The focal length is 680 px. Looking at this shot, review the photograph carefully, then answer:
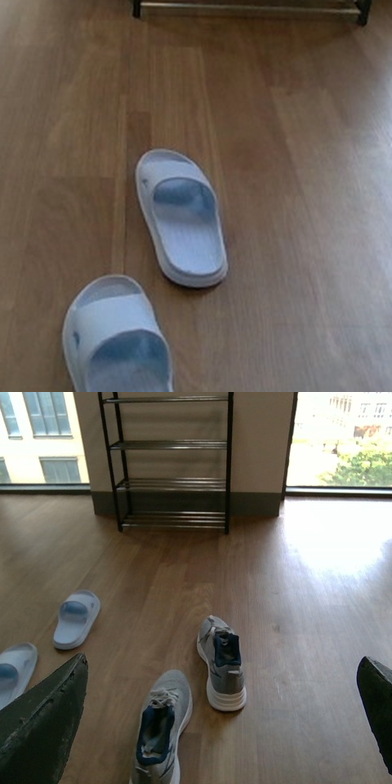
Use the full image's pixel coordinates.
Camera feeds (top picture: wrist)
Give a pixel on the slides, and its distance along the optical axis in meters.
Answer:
(125, 382), 0.679 meters

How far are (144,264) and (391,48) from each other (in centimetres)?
81.8

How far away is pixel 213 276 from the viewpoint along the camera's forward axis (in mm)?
815

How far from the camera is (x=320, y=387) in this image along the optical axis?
2.364 ft

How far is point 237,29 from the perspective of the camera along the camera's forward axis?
55.95 inches

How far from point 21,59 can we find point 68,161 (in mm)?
355

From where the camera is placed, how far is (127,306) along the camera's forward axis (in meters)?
0.72

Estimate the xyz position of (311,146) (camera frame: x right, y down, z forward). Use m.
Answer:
(0.177, -0.079, 1.066)

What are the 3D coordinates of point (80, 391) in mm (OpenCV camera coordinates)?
(-114, 190, 674)

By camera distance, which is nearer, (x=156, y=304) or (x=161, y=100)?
(x=156, y=304)

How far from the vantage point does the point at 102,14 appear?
143.9 cm

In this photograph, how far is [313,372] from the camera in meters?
0.73

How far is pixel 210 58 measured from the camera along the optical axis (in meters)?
1.30

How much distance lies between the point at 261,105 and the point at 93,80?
0.30 meters

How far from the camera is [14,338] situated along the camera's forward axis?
28.32 inches

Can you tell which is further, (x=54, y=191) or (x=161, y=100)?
(x=161, y=100)

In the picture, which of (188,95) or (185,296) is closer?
(185,296)

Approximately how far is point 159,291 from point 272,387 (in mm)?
169
